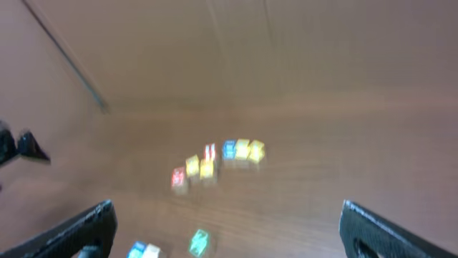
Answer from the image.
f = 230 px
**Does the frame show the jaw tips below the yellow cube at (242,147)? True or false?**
true

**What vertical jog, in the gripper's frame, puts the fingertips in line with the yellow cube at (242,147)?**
187 millimetres down

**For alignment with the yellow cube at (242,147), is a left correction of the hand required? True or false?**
false

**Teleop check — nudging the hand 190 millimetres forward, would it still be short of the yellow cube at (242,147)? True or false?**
true

